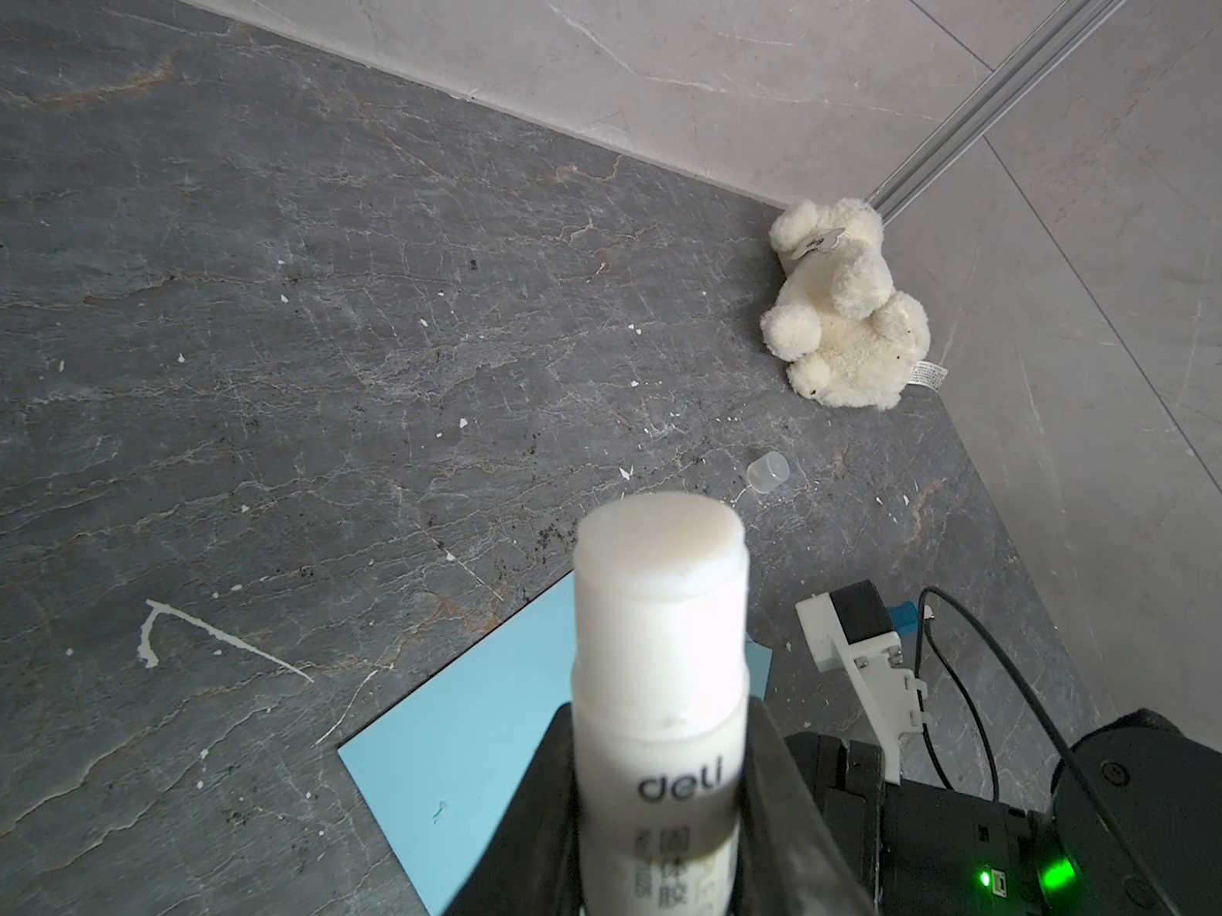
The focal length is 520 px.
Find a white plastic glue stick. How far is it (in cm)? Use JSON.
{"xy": [659, 550], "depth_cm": 6.3}
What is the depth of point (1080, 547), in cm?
62.1
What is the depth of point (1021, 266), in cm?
66.5
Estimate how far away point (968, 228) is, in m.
0.715
